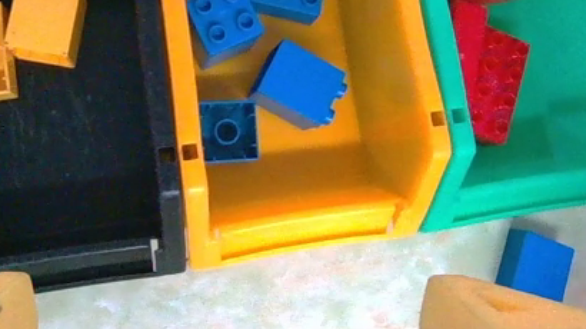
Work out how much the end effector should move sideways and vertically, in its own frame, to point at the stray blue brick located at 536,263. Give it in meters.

It's 0.174 meters to the right and 0.167 meters down.

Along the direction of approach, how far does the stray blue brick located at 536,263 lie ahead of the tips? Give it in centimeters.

I'd say 16.3 centimeters.

